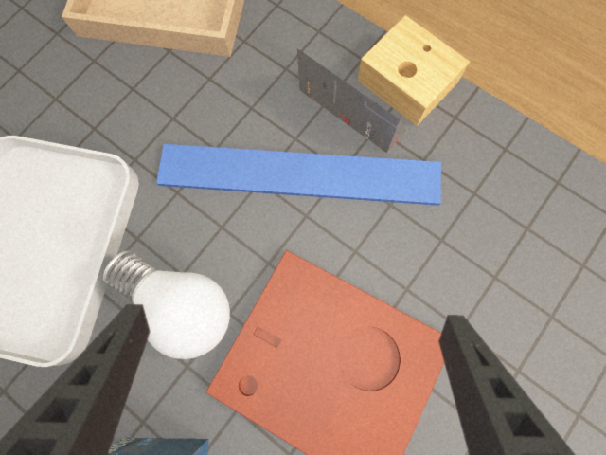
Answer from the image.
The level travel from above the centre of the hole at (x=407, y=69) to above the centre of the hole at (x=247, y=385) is 249 millimetres.
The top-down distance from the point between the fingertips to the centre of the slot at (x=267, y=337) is 26 millimetres.
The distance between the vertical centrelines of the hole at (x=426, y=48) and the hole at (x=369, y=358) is 227 millimetres.
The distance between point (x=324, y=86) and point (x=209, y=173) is 107 millimetres.
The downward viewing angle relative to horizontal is 75°.
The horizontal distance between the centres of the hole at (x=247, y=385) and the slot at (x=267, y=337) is 33 millimetres.
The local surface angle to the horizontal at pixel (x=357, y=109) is 90°.
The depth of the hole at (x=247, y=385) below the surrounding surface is 6 millimetres.
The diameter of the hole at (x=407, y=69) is 14 millimetres.
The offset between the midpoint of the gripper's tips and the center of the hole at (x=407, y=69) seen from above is 200 millimetres.
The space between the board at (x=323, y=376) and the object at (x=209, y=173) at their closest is 44 millimetres.
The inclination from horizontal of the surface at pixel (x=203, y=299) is 41°.
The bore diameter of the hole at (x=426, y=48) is 6 millimetres.
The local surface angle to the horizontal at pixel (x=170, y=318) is 8°.
